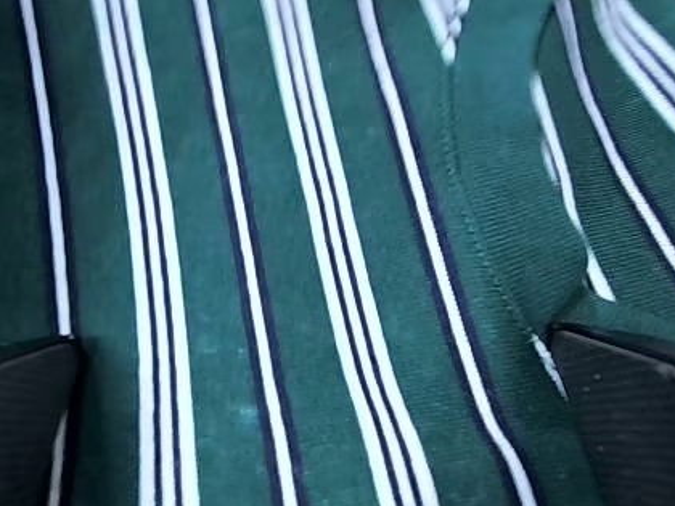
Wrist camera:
Operator: Which is at a greater distance from the camera, the surface at <595, 465> or the surface at <285, 277>?
Robot: the surface at <285, 277>
Operator: At what distance from the camera does the surface at <294, 403> appear in centimetres? Roughly is fine.
Robot: 9cm
Operator: The surface at <66, 235> — depth in centimetres? Roughly is fine.
Robot: 11cm
